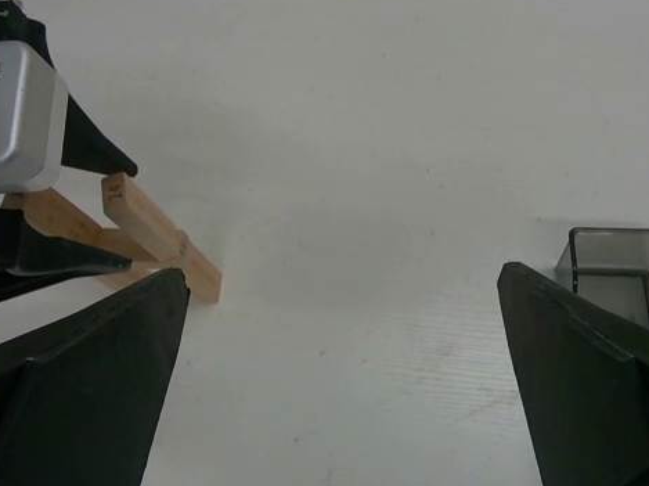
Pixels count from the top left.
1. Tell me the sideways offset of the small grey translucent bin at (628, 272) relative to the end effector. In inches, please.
8.3 inches to the right
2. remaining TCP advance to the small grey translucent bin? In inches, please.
5.7 inches
